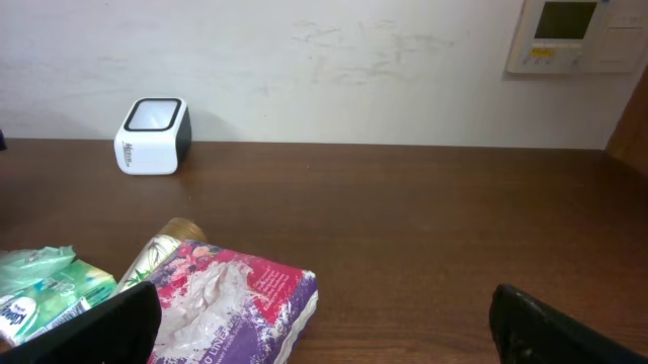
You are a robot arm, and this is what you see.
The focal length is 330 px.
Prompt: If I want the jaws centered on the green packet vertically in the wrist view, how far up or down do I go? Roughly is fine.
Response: Down: 12 cm

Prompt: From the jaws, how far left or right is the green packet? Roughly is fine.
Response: Left: 22 cm

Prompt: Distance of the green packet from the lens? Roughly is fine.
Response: 25 cm

